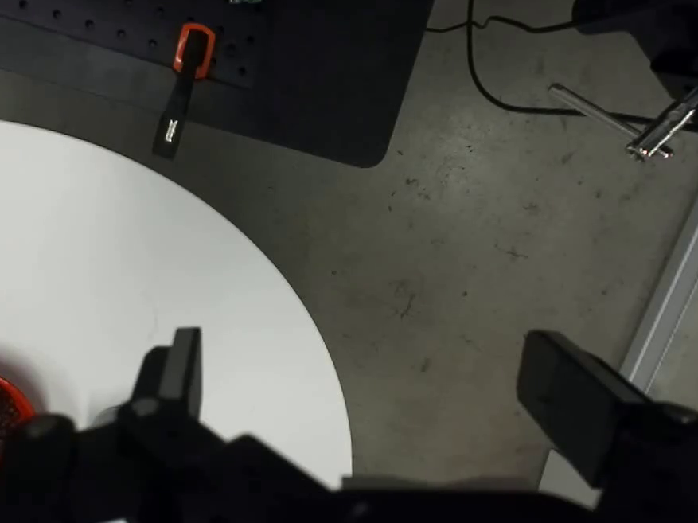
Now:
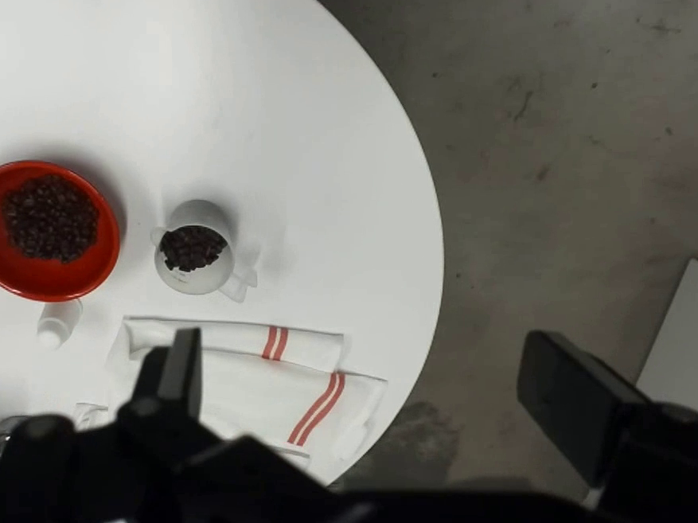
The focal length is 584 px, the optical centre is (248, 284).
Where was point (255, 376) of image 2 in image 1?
out of view
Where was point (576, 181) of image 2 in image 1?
[453, 373]
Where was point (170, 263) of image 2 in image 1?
hidden
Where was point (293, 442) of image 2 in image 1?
out of view
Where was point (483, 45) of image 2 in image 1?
[374, 252]
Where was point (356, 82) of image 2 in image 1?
[281, 312]
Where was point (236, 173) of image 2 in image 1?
hidden
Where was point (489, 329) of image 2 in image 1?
hidden
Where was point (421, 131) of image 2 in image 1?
[321, 320]
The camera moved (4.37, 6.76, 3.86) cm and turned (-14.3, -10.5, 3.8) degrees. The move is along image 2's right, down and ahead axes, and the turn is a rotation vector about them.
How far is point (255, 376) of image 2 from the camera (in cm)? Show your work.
Match in image 1: out of view, so can't triangulate
Depth: about 75.6 cm
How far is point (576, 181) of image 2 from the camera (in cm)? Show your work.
Match in image 1: (453, 373)
Lens distortion: small
Corrected for the turn = (453, 373) rotated by (14.3, 10.5, -3.8) degrees = (583, 209)
Disparity in y = 209 - 181 = 28 px
Pixels from centre = 209 - 284 = -75 px
Depth = (focal length * move down - pixels from centre * move ahead) / disparity = (584 * 6.76 - (-75) * 3.86) / 28 = (3947.84 - (-289.5)) / 28 = 4237.34 / 28 = 151.3 cm
